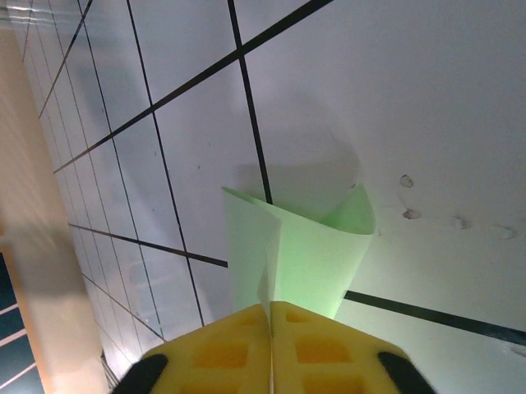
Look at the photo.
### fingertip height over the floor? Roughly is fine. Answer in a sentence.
The tips are 4 cm up.

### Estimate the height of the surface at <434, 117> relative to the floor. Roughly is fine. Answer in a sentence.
It's 0 cm up.

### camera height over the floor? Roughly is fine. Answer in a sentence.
It's 9 cm up.

